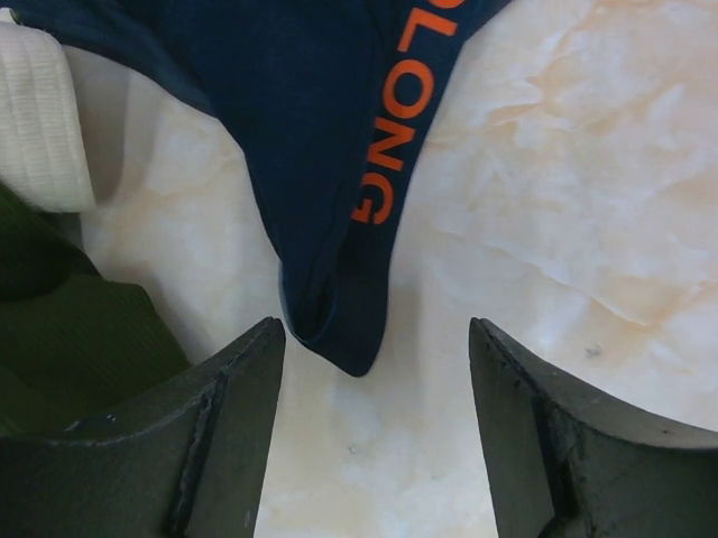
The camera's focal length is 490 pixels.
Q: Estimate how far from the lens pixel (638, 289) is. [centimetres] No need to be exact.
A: Roughly 19 cm
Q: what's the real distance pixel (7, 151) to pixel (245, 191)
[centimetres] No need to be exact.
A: Roughly 8 cm
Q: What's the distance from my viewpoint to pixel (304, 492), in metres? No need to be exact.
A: Roughly 0.19 m
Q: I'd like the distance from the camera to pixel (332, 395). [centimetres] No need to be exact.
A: Roughly 19 cm
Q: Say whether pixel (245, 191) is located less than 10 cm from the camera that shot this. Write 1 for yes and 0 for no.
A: 0
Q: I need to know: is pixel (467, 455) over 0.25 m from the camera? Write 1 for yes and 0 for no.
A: 0
